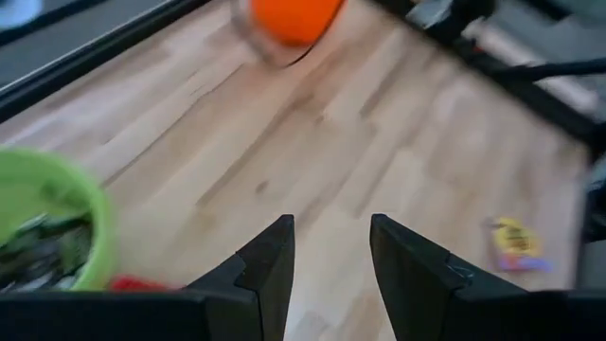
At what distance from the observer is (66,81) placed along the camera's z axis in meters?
0.389

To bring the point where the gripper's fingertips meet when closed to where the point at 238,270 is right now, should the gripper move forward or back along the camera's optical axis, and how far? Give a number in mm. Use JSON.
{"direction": "back", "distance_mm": 44}

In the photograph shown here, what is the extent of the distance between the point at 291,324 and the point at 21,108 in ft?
1.326

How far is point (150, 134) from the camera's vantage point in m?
0.391

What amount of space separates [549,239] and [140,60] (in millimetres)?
679

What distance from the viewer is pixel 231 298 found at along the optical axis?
1.75 inches

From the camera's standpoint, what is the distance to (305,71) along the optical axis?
1.658 feet

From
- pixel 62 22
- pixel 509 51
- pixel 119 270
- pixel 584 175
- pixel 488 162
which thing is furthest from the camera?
pixel 62 22

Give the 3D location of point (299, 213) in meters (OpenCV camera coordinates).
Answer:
(-0.008, 0.051, 0.396)

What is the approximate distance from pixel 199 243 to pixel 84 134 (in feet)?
0.647

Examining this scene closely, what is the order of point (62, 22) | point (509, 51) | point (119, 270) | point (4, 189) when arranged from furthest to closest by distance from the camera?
point (62, 22) > point (509, 51) > point (119, 270) > point (4, 189)

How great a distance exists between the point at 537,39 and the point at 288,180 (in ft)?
2.765

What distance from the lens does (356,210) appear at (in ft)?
1.371

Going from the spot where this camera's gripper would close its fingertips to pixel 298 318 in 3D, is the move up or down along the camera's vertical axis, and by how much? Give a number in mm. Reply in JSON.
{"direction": "down", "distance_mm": 143}

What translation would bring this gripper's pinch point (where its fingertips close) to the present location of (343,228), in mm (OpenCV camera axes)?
(39, 53, 292)

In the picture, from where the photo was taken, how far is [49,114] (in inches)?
14.57

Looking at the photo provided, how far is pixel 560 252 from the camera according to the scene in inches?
18.70

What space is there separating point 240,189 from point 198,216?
0.060 meters

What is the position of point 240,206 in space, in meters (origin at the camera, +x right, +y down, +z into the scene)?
(-0.080, 0.040, 0.381)

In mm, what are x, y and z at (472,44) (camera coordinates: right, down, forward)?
(343, -265, 627)

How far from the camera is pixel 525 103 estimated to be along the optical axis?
0.616 metres

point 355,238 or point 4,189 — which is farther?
point 355,238

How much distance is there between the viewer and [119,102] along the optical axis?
39.9cm

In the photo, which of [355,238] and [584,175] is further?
[584,175]

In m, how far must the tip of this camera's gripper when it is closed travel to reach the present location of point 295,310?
0.271

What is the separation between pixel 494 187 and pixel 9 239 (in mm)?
629

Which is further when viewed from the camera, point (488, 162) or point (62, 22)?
point (62, 22)
